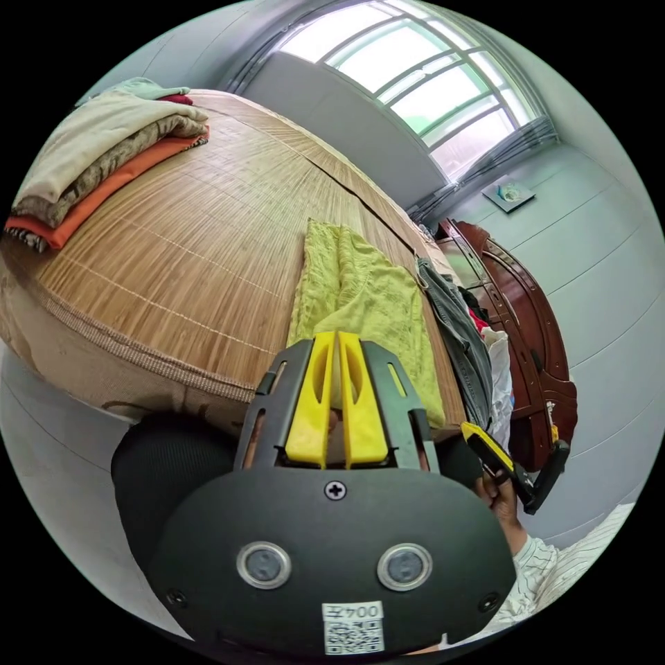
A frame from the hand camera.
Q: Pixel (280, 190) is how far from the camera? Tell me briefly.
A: The estimated depth of pixel (280, 190) from the camera is 35.3cm.
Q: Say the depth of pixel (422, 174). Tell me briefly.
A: From the lens, pixel (422, 174) is about 183.0cm away.
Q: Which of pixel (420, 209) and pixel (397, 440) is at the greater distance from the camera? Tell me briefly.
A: Comparing how far pixel (420, 209) and pixel (397, 440) are from the camera, the farther is pixel (420, 209).
